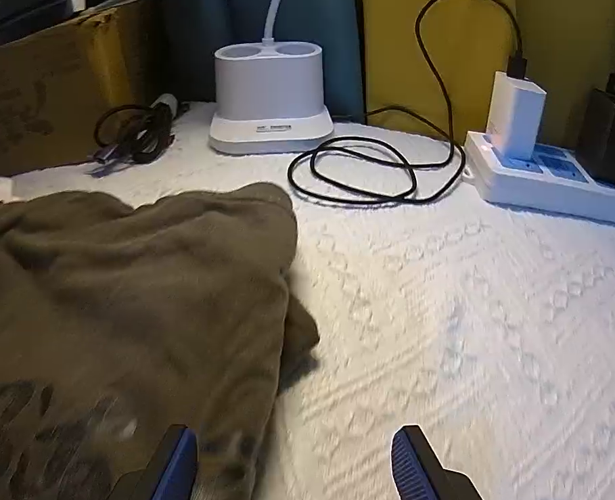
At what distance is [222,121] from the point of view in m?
0.349

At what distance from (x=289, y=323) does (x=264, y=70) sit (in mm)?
242

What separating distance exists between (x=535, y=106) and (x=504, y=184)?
63 millimetres

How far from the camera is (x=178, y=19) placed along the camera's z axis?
0.347 m

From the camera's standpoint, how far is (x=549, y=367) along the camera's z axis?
16.7 cm

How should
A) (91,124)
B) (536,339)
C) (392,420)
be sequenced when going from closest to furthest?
1. (392,420)
2. (536,339)
3. (91,124)

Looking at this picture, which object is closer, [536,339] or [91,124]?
[536,339]

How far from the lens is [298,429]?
14.9cm

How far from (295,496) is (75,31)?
0.336 meters

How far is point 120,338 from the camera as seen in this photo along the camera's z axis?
0.482ft

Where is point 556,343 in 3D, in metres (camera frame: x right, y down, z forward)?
(0.125, 0.041, 0.178)

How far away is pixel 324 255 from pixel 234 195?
58 millimetres

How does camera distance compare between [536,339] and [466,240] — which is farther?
[466,240]

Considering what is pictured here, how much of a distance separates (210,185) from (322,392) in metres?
0.176

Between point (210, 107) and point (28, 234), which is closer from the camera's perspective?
point (28, 234)

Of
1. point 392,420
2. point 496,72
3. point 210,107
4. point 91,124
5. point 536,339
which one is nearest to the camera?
point 392,420

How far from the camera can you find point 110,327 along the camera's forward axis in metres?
0.153

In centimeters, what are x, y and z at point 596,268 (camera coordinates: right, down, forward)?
(18.6, 0.3, 22.3)

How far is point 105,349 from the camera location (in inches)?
5.64

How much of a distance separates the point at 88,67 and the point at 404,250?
0.271 metres

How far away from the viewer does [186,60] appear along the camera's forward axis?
0.380 m

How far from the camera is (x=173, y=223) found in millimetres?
209

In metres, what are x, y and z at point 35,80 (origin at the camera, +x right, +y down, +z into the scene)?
(-0.218, -0.153, 0.272)
